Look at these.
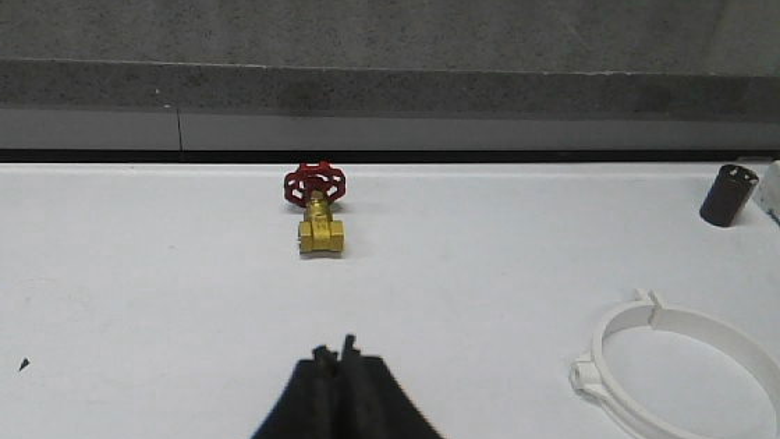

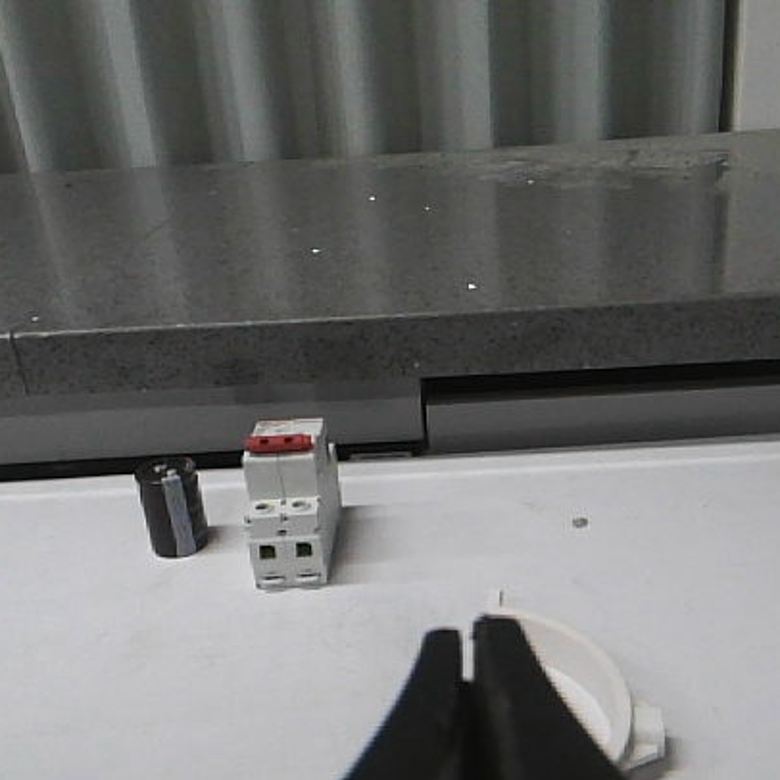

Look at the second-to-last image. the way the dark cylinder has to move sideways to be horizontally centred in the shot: left.
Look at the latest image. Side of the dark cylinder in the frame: left.
